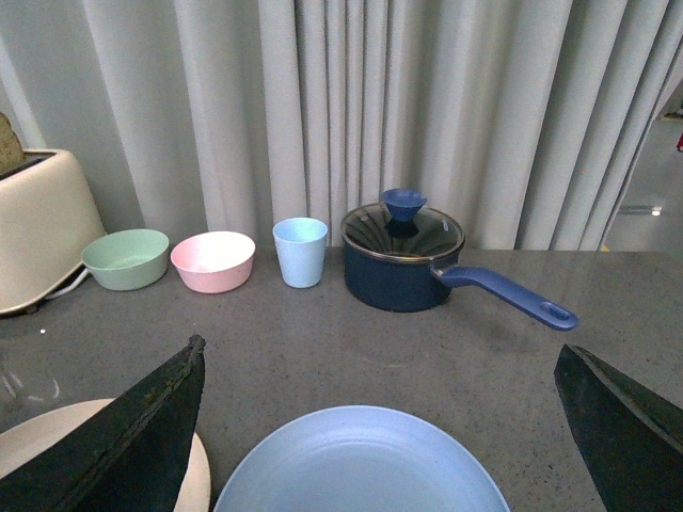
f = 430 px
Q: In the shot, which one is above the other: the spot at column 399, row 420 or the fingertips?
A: the fingertips
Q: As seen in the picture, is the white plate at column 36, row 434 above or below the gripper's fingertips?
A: below
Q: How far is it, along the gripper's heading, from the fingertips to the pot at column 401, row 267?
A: about 0.377 metres
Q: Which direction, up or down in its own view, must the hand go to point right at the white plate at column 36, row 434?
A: down
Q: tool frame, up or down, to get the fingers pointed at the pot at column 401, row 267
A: down
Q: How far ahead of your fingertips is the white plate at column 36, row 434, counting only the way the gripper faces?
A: about 0.170 metres
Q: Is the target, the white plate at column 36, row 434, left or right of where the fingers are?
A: left
